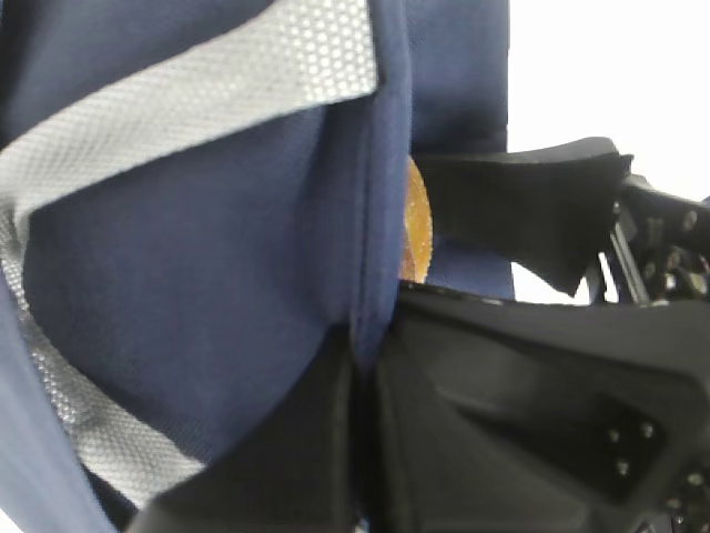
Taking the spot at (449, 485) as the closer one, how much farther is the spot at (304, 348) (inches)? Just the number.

2.3

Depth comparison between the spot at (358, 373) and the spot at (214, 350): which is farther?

spot at (214, 350)

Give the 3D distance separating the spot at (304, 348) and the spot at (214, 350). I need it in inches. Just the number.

0.9

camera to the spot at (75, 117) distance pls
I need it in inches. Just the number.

4.4

